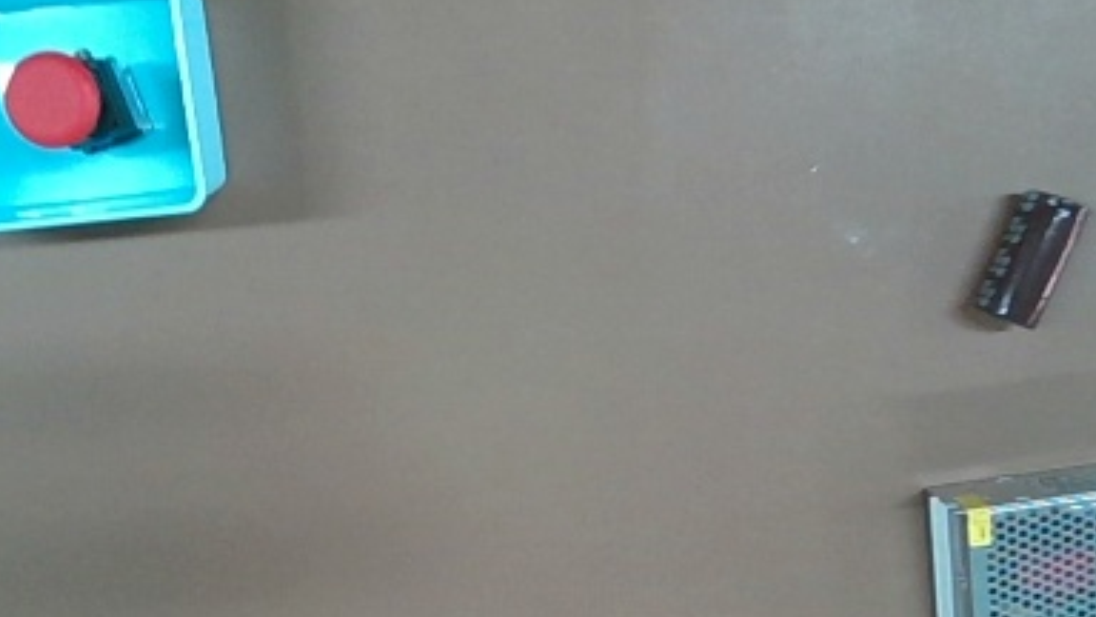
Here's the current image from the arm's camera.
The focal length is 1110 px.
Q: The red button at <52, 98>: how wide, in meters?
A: 0.04 meters
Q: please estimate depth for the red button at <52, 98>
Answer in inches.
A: 17 inches
